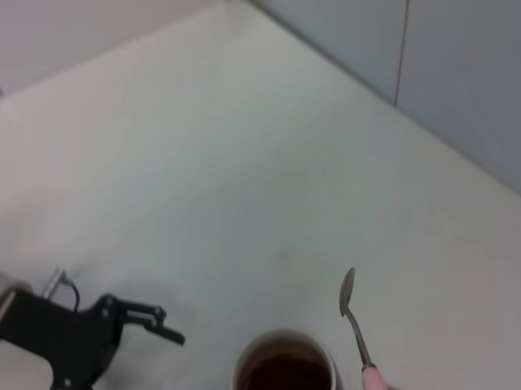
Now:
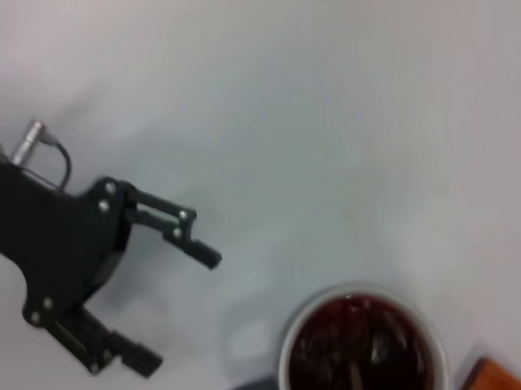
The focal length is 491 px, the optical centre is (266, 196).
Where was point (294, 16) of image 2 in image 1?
[232, 180]
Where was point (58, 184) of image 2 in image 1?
[72, 309]
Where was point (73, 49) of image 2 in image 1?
[81, 219]
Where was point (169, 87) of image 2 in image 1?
[151, 235]
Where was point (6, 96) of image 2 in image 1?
[32, 256]
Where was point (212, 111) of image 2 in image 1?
[181, 247]
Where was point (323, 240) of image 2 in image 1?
[267, 323]
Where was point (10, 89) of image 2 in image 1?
[35, 251]
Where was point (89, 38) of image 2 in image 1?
[93, 211]
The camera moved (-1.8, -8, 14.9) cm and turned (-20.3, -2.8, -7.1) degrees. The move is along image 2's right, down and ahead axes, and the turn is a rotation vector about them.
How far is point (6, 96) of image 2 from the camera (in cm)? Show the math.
In image 1: (32, 256)
Lens distortion: small
With the camera's turn undone = (32, 256) rotated by (20.3, 2.8, 7.1) degrees = (60, 52)
Shift in x = 60 - 6 = 54 px
Pixels from centre = 60 - 266 = -206 px
Depth = (focal length · move right - pixels from centre · move ahead) / shift = (491 · (-1.8) - (-206) · 14.9) / 54 = (-883.8 - (-3069.4)) / 54 = 2185.6 / 54 = 40.5 cm
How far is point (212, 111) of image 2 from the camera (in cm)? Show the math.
In image 1: (181, 247)
Lens distortion: small
With the camera's turn undone = (181, 247) rotated by (20.3, 2.8, 7.1) degrees = (209, 61)
Shift in y = 61 - 111 = -50 px
Pixels from centre = 61 - 196 = -135 px
Depth = (focal length · move down - pixels from centre · move ahead) / shift = (491 · (-8) - (-135) · 14.9) / (-50) = (-3928 - (-2011.5)) / (-50) = -1916.5 / (-50) = 38.3 cm
